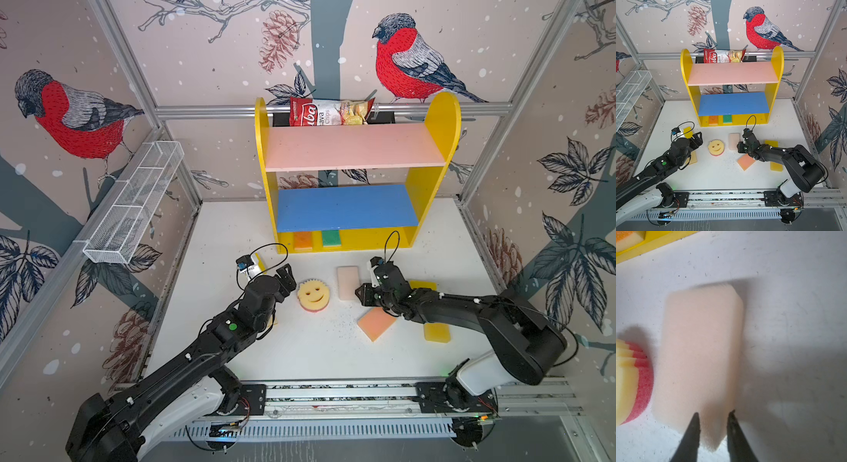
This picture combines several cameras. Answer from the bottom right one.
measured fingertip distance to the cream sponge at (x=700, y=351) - 4.8 centimetres
